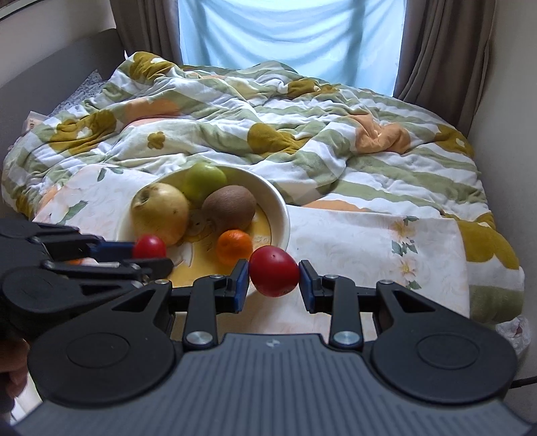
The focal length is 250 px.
Would the lens need a shorter focus distance for the green apple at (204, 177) than for the tomato at (273, 270)?
No.
Reading the photo as a north-up map, which of the tomato at (273, 270) or the green apple would you reach first when walking in from its northern edge?
The green apple.
Towing the tomato at (273, 270) and the green apple away from the lens together, is the tomato at (273, 270) the trailing one?
Yes.
